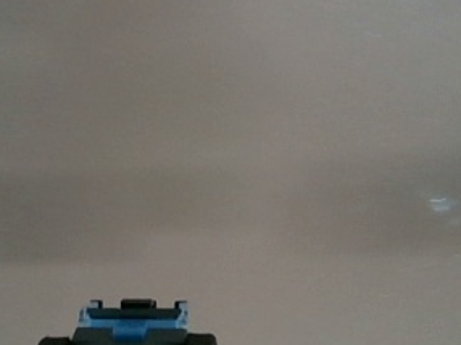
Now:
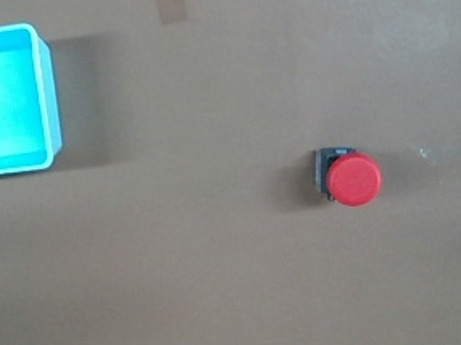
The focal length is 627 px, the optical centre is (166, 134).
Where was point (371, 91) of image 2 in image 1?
[369, 87]
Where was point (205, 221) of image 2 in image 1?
[51, 269]
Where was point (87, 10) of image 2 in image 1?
out of view
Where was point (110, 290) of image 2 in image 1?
out of view
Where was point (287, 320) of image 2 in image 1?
out of view
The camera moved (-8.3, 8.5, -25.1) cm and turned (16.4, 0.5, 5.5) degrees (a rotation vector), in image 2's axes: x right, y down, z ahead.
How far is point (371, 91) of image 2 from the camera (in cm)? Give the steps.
In image 1: (369, 87)
Lens distortion: small
Without the rotation = (369, 87) rotated by (-16.4, -0.5, -5.5) degrees = (369, 249)
Parallax in y = 249 − 91 = 158 px
Pixels from centre = 249 − 134 = 115 px
Depth = (focal length × move down − pixels from centre × move ahead) ÷ parallax = (627 × 8.5 − 115 × (-25.1)) ÷ 158 = (5329.5 − (-2886.5)) ÷ 158 = 8216 ÷ 158 = 52.0 cm
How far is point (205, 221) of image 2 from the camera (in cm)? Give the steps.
In image 1: (51, 269)
Lens distortion: small
Without the rotation = (51, 269) rotated by (-16.4, -0.5, -5.5) degrees = (56, 488)
Parallax in y = 488 − 221 = 267 px
Pixels from centre = 488 − 134 = 354 px
Depth = (focal length × move down − pixels from centre × move ahead) ÷ parallax = (627 × 8.5 − 354 × (-25.1)) ÷ 267 = (5329.5 − (-8885.4)) ÷ 267 = 14214.9 ÷ 267 = 53.2 cm
